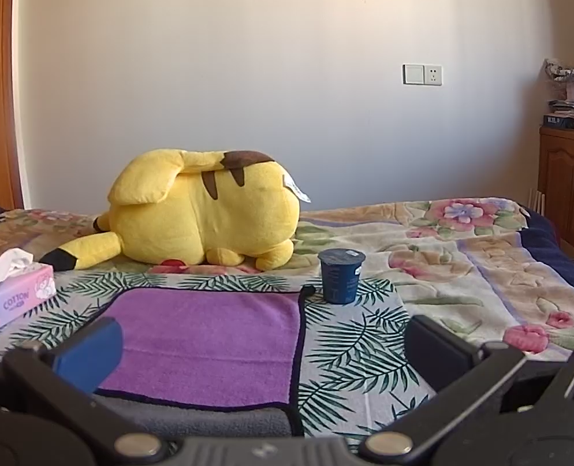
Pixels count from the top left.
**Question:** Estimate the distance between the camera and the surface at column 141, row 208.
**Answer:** Around 75 centimetres

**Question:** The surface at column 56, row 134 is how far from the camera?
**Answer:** Around 177 centimetres

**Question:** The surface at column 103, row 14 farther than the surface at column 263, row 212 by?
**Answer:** Around 83 centimetres

